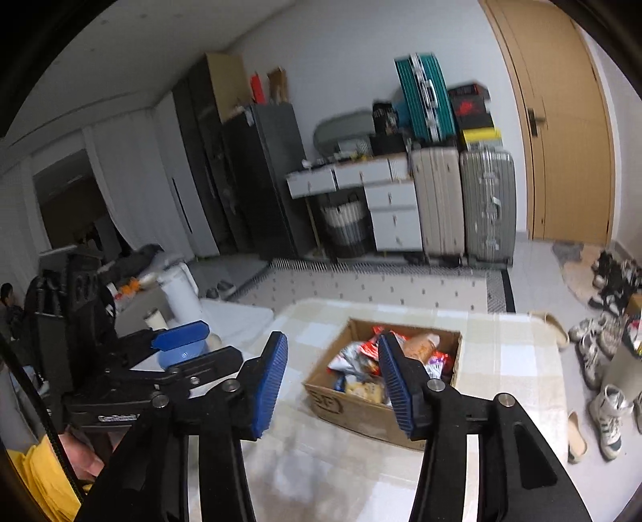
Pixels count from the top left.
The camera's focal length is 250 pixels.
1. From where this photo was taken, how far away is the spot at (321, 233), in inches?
81in
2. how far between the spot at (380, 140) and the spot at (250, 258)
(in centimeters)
179cm
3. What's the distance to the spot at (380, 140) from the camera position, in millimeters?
1395mm
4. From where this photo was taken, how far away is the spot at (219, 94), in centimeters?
170cm
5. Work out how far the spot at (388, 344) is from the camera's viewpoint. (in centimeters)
10cm
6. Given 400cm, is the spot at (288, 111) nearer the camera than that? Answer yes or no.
Yes
